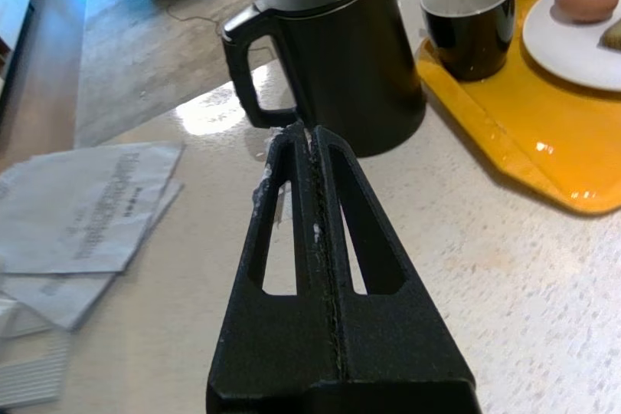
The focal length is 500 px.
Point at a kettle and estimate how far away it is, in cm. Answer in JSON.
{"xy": [338, 43], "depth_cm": 45.0}
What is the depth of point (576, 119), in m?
0.472
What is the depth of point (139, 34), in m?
2.949
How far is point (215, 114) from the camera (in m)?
0.695
